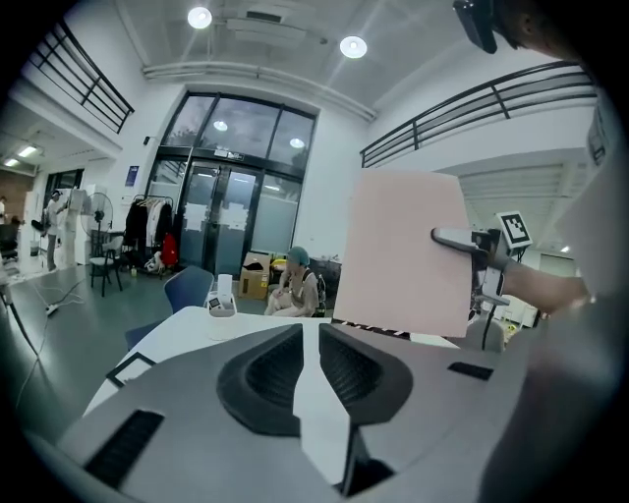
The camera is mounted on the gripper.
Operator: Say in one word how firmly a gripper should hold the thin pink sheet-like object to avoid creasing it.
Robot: gently
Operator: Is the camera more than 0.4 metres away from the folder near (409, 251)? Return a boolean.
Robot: False
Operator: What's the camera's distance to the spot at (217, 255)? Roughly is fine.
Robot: About 2.9 metres
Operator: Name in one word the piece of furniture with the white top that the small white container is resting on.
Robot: table
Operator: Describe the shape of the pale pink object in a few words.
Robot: flat and rectangular
